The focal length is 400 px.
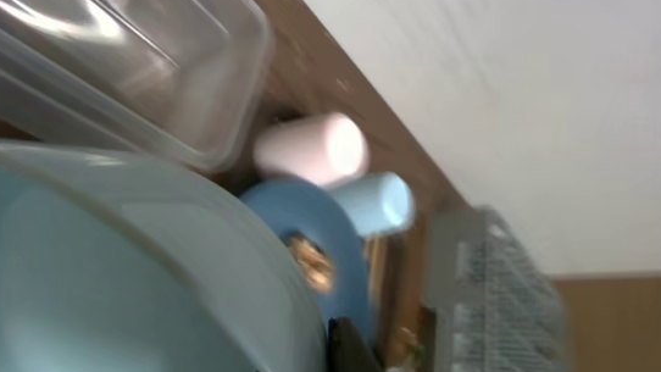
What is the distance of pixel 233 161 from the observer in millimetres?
360

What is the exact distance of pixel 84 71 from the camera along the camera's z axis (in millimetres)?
270

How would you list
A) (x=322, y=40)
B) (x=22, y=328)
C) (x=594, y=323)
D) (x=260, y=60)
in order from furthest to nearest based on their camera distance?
1. (x=594, y=323)
2. (x=322, y=40)
3. (x=260, y=60)
4. (x=22, y=328)

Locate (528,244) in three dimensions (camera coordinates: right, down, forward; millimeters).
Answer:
(458, 136, 921)

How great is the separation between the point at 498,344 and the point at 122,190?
639 millimetres

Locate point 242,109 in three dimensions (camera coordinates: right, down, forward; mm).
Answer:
(-56, -49, 251)

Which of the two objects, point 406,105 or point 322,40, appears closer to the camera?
point 322,40

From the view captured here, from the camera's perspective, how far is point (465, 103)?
589 millimetres

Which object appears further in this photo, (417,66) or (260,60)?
(417,66)

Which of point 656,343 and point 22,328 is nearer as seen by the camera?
point 22,328

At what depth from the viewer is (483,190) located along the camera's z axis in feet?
2.532

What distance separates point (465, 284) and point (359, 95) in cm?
30.9

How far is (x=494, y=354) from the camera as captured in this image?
1.887ft

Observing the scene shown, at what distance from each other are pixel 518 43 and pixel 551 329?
626mm

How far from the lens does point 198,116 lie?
0.280 metres

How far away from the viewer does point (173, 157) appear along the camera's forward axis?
8.57 inches

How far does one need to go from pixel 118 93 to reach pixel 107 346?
0.218 metres

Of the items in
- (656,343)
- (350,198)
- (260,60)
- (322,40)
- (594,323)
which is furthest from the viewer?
(594,323)

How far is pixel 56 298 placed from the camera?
120mm

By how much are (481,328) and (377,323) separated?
0.148 m

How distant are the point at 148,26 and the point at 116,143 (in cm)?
12.4

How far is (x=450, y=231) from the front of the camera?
2.061ft

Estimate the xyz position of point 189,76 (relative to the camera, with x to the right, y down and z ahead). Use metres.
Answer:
(-0.115, -0.089, 0.320)
